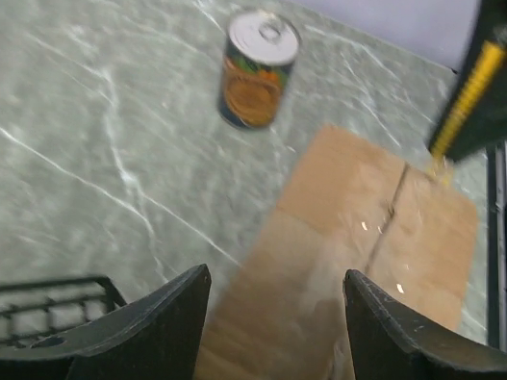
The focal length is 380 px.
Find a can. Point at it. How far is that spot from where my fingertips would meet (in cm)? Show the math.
Where the fingertips would meet: pixel (275, 277), depth ≈ 14.9 cm
Can: pixel (263, 47), depth ≈ 36.2 cm
Ahead = object depth − fingertip depth = 36.2 − 14.9 = 21.3 cm
Right of the fingertips ≈ -2.0 cm
Down from the fingertips ≈ -19.6 cm
Distance = √(ahead² + right² + down²) = √(21.3² + (-2.0)² + (-19.6)²) = 29.0 cm
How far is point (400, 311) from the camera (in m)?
0.099
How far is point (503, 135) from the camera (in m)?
0.236
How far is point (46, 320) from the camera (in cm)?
31.9
